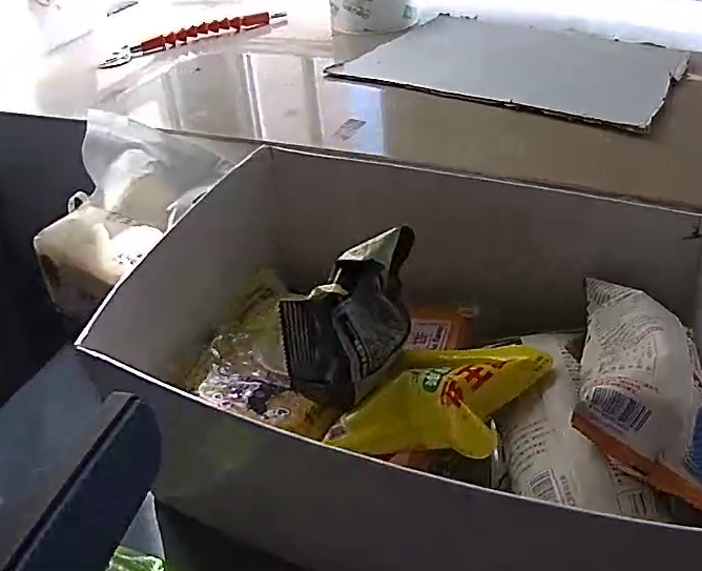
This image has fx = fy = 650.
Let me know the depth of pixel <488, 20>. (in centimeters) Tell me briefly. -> Along the camera's viewing axis, pixel <488, 20> is 62 cm out.
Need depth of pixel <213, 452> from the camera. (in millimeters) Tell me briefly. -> From the lens, pixel <213, 452> is about 267 mm away.
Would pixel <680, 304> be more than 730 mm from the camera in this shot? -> No.
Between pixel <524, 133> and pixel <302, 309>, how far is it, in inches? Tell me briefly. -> Measured in 3D, the distance from pixel <302, 309> to pixel <524, 133> is 9 in.
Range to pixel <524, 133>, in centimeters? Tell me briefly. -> The camera is separated from pixel <524, 133> by 41 cm.
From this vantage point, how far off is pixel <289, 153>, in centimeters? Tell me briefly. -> Pixel <289, 153> sits 41 cm from the camera.
